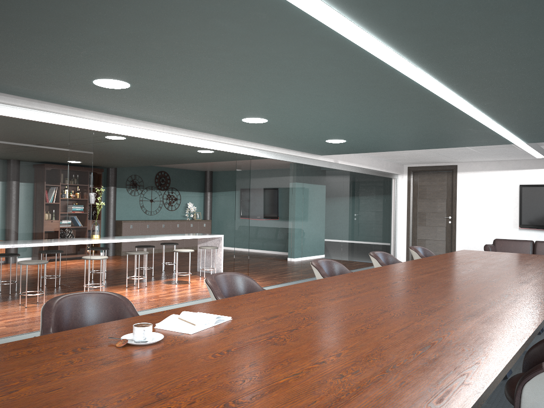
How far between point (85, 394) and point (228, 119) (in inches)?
143

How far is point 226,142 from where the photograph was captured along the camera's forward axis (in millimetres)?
5730

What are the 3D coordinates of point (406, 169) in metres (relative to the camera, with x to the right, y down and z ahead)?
(2.92, -0.75, 10.21)

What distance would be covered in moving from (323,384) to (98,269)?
8.07 meters

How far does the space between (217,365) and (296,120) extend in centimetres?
342

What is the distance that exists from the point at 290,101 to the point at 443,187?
6.94 m

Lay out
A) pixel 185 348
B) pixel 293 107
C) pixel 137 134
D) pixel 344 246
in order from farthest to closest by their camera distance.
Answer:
pixel 344 246, pixel 137 134, pixel 293 107, pixel 185 348

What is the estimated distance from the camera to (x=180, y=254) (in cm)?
1157

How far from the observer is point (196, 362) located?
1.43 m

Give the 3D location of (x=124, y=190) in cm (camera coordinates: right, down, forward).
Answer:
(-362, -32, 1153)

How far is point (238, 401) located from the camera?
3.77 ft

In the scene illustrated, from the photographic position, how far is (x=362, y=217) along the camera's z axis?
29.1 feet

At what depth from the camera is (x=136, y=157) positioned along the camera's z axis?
8.33 m

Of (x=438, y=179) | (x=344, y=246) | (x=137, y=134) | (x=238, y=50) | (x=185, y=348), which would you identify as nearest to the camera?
(x=185, y=348)

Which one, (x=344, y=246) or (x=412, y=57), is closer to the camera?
(x=412, y=57)

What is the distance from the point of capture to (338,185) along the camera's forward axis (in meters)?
8.13

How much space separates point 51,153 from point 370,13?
314 centimetres

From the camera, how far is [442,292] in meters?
2.76

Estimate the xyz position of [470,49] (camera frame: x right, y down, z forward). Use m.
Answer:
(1.03, -0.81, 2.45)

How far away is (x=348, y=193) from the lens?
8.42 meters

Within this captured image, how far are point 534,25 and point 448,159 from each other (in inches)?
286

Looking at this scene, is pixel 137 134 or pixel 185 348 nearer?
pixel 185 348

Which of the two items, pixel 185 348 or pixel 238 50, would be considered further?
pixel 238 50
